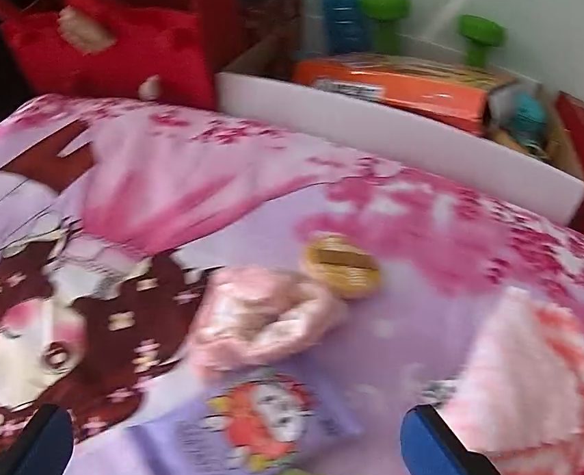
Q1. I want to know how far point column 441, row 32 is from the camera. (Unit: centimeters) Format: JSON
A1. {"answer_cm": 59.1}

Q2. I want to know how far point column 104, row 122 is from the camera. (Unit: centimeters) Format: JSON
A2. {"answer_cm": 40.0}

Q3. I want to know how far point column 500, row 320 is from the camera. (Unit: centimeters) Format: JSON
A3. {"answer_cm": 19.8}

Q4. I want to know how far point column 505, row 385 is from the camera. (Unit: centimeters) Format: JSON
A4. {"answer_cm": 16.1}

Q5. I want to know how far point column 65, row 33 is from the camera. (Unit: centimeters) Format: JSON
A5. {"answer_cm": 38.6}

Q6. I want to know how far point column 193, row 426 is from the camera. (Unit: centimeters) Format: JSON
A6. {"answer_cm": 18.3}

